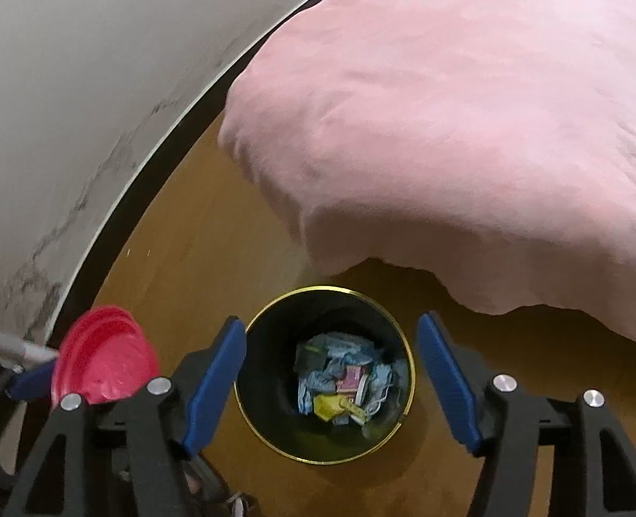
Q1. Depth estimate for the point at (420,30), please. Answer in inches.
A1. Depth: 15.0 in.

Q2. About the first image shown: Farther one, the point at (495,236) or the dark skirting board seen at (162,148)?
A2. the dark skirting board seen at (162,148)

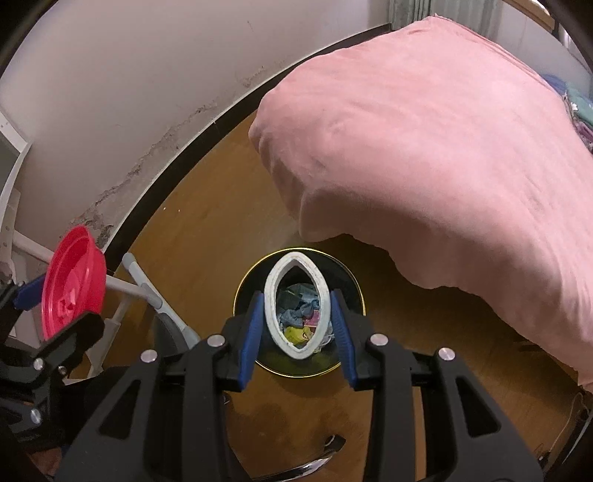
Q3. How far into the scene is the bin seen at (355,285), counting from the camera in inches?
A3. Around 15.6 in.

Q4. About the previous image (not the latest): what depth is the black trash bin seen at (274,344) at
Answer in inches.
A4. The camera is 20.4 in from the black trash bin seen at (274,344).

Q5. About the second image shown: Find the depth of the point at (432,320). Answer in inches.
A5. Around 22.2 in.

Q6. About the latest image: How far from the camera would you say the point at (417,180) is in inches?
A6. Estimated at 10.1 in.

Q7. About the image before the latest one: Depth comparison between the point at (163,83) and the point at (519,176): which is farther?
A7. Farther: the point at (163,83)

